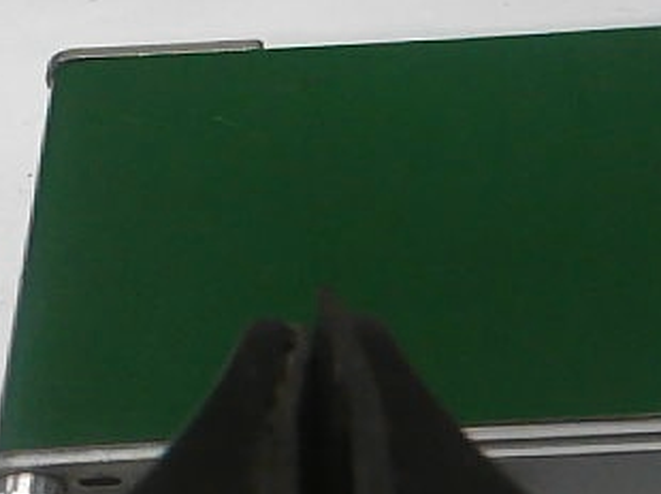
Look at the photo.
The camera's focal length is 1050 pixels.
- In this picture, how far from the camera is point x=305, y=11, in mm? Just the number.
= 483
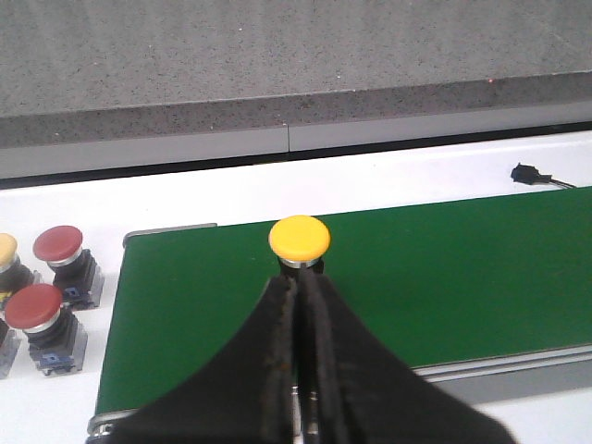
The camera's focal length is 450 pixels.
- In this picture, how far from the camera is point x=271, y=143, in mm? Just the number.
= 564
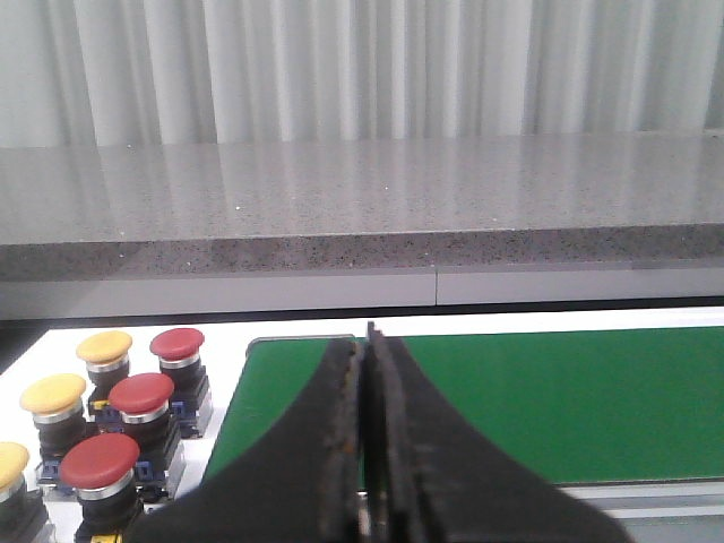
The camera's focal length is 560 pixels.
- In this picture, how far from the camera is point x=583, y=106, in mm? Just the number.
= 1116
